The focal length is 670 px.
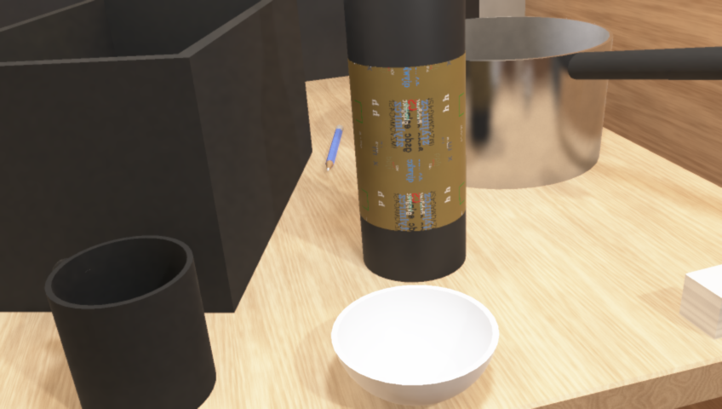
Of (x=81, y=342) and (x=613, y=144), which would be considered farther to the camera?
(x=613, y=144)

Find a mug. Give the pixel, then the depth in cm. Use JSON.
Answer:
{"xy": [136, 333], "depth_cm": 32.6}

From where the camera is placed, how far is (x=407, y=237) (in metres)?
0.45

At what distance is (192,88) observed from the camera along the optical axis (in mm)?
382

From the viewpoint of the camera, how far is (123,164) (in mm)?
407

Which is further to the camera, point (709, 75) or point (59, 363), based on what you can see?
point (709, 75)

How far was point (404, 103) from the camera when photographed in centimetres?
41.1

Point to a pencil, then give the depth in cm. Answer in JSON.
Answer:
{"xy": [334, 147], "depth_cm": 69.7}

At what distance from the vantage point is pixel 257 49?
0.51m

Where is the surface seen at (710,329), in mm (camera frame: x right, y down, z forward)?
(202, 72, 388)

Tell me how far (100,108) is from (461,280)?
25.7cm

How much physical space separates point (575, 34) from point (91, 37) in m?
0.47

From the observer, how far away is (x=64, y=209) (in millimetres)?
426

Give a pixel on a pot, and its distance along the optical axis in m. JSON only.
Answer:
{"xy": [551, 95], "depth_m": 0.559}

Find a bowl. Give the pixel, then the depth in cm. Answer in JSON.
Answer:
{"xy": [415, 343], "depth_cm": 39.5}

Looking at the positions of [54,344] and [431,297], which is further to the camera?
[54,344]

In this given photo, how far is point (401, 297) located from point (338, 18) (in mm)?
649

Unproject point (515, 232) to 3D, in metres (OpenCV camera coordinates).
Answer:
(0.120, 0.021, 0.521)

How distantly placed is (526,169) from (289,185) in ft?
0.69

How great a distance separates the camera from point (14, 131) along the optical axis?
0.41m

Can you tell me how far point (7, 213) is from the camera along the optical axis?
0.43 m
